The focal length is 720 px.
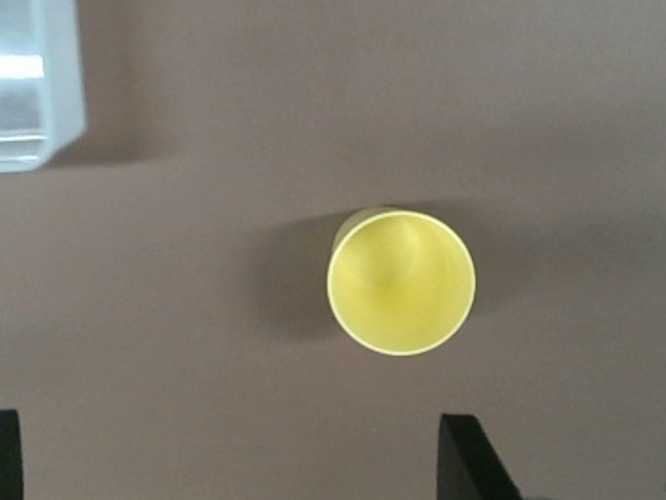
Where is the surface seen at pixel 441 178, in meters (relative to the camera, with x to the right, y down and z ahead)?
(0.066, -0.045, 0.448)

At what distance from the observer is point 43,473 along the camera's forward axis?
0.468 meters

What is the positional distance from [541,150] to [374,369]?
17.2cm

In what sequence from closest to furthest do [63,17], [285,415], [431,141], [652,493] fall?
[63,17]
[431,141]
[285,415]
[652,493]

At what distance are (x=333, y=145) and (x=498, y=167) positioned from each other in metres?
0.103

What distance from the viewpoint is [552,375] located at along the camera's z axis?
18.95 inches

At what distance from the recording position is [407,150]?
44.2 centimetres

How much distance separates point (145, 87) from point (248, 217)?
101 millimetres

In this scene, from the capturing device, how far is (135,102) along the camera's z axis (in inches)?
16.60

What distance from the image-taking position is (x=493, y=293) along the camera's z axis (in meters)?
0.467

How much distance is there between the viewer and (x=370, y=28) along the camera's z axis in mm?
425

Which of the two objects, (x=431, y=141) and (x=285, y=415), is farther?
(x=285, y=415)

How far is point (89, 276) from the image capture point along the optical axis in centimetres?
44.2

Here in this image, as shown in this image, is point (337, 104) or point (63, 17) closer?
point (63, 17)

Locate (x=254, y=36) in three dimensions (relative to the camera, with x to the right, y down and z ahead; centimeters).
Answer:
(-4.7, -12.8, 41.9)

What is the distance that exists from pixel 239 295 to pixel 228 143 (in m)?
0.095

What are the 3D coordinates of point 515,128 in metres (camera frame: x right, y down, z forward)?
(0.111, -0.075, 0.445)

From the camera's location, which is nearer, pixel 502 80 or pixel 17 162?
pixel 17 162

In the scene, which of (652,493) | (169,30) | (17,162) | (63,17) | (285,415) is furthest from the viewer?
(652,493)

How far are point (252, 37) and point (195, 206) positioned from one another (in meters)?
0.108

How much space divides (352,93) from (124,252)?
0.172m

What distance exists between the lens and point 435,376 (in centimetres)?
47.5

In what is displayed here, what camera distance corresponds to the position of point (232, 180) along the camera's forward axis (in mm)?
437
